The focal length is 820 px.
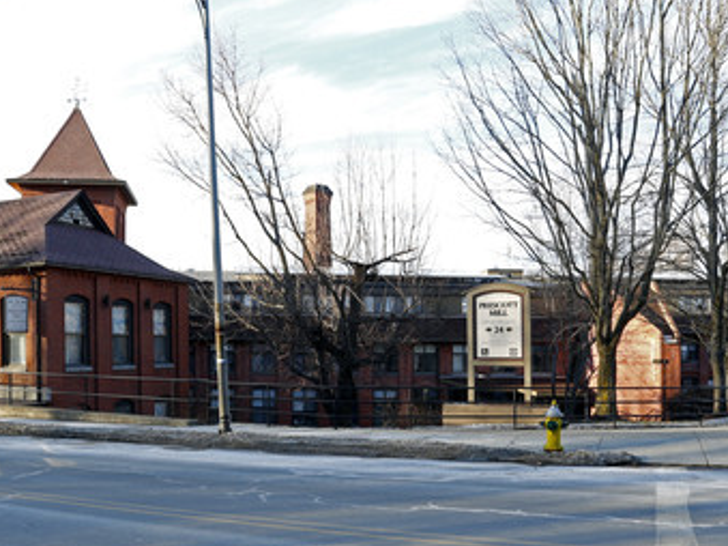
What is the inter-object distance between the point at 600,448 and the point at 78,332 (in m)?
17.6

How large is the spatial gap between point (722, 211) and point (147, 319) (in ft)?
63.2

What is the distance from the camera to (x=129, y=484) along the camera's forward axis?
11791 millimetres

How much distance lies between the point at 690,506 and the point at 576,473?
2.89m

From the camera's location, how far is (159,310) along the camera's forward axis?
102 feet

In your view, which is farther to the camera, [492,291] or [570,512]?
[492,291]

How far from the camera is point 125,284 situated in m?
29.0

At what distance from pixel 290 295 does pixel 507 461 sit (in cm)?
1440

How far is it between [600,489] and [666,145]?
536 inches

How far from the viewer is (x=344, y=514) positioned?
9.82 metres

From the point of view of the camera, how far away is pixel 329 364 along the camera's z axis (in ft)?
103

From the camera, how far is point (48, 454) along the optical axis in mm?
15068

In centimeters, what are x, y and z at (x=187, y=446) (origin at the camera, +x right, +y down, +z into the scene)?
(-371, 366, 1688)

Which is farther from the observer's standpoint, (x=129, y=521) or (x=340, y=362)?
(x=340, y=362)

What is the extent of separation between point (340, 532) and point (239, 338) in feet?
108

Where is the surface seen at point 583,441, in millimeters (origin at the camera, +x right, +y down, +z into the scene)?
(4240, 3348, 16783)

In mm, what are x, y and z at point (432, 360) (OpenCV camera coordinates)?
(3861, 5106, 48567)

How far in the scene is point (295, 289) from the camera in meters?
29.0

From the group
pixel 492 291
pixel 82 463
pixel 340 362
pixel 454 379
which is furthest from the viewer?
pixel 454 379

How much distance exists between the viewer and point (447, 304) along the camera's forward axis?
49819 millimetres

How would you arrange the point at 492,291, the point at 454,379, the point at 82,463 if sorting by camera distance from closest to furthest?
the point at 82,463
the point at 492,291
the point at 454,379

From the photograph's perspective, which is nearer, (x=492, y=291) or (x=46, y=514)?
(x=46, y=514)

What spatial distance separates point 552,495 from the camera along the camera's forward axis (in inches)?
449
